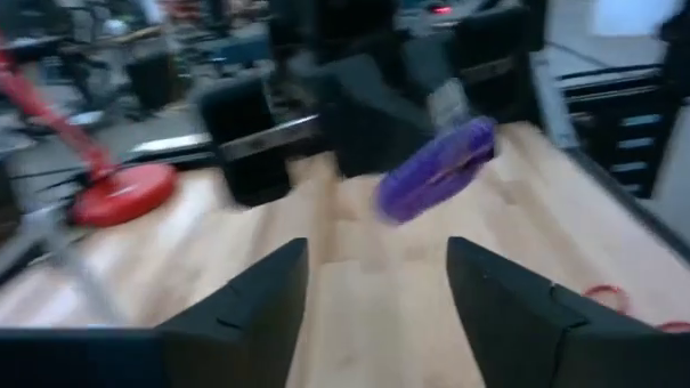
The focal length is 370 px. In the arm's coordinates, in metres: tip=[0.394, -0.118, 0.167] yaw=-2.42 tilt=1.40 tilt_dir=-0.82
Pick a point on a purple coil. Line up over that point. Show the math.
Purple coil: pixel (432, 176)
Where the gripper would land: below the picture
Error right in the picture ≈ 0.018 m
Error up in the picture ≈ 0.011 m
Picture right, in the arm's axes = (cos(yaw), sin(yaw)) = (cos(-2.42), sin(-2.42)) = (-0.751, -0.661)
Picture up, in the arm's axes = (-sin(yaw), cos(yaw)) = (0.661, -0.751)
Move = error right × picture right + error up × picture up = 0.018 × (-0.751, -0.661) + 0.011 × (0.661, -0.751) = (-0.006, -0.020) m
Goal = tip + move = (0.394, -0.118) + (-0.006, -0.020) = (0.388, -0.138) m
Length of the move = √((-0.006)² + (-0.020)²) = 0.021 m
Already lined up (within 0.02 m)? 0.021 ≥ 0.02, so no
